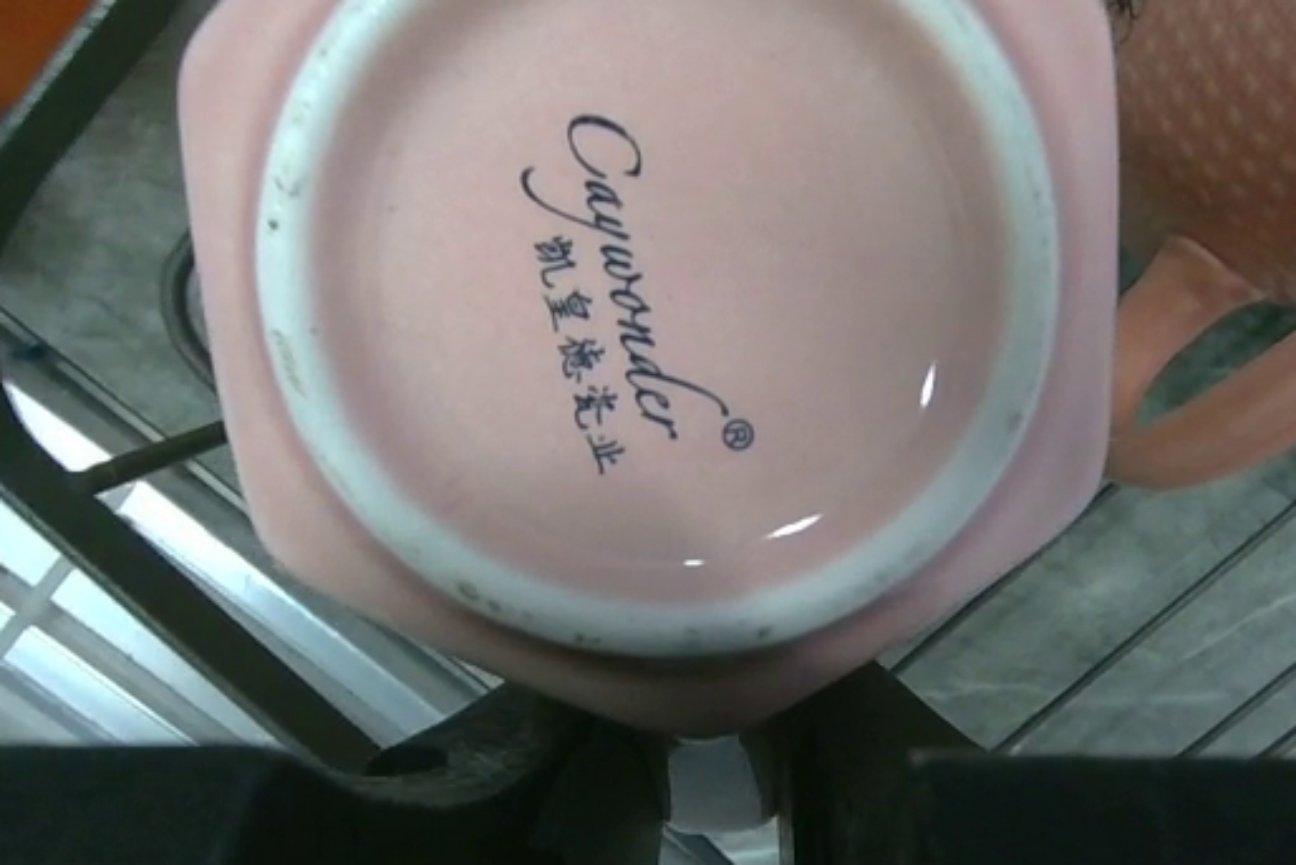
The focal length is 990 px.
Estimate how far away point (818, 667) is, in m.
0.07
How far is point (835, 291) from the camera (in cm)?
6.2
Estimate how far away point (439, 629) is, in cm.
6.7
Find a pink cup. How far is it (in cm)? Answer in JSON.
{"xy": [651, 205], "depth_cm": 6.0}
